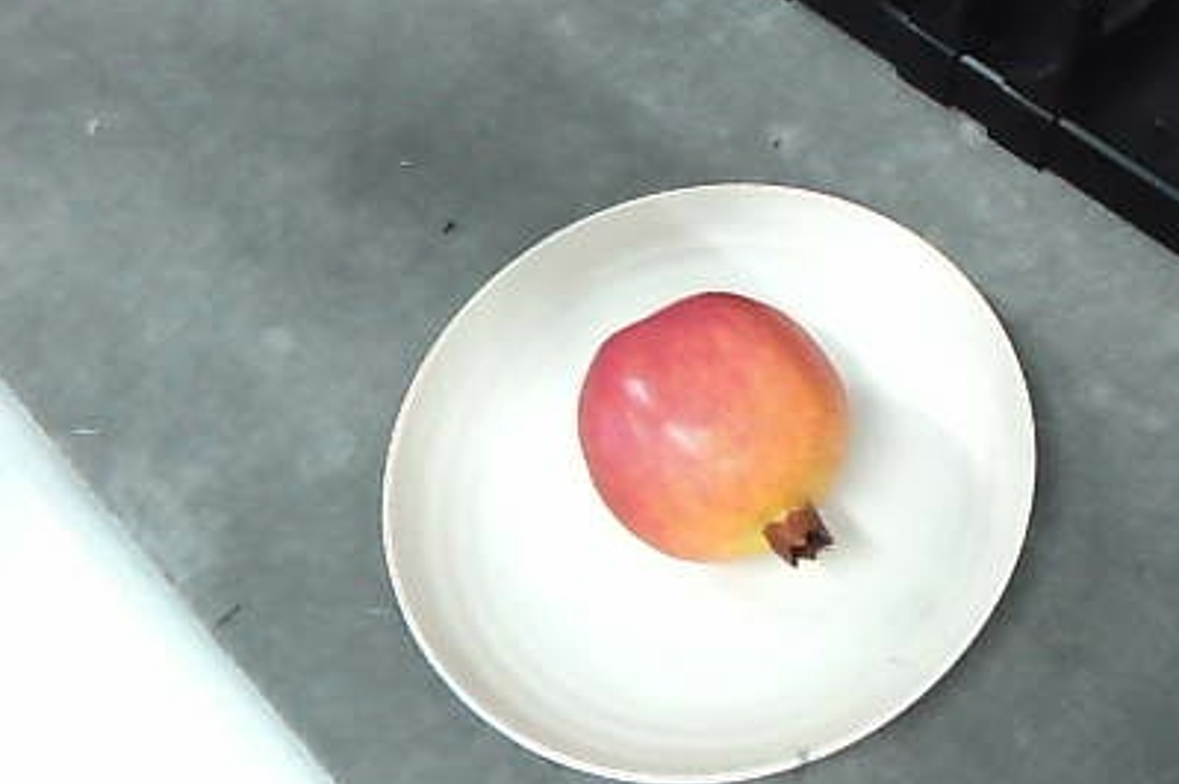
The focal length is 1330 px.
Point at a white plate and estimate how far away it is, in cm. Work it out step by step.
Position in the image: (635, 664)
Edge pixels: (387, 484), (1033, 484)
Apparent size = 1033 - 387 = 646 px
True size ≈ 20.0 cm
Distance from the camera = focal length * true size / apparent size = 1330 * 20.0 / 646 = 41.2 cm
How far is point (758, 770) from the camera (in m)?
0.37
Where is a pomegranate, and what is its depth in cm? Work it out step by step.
Position in the image: (714, 405)
Edge pixels: (704, 559), (719, 291)
Apparent size = sqrt((719 - 704)^2 + (559 - 291)^2) = 268 px
True size ≈ 7.9 cm
Distance from the camera = focal length * true size / apparent size = 1330 * 7.9 / 268 = 39.2 cm
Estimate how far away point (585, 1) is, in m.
0.52
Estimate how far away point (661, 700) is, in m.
0.40
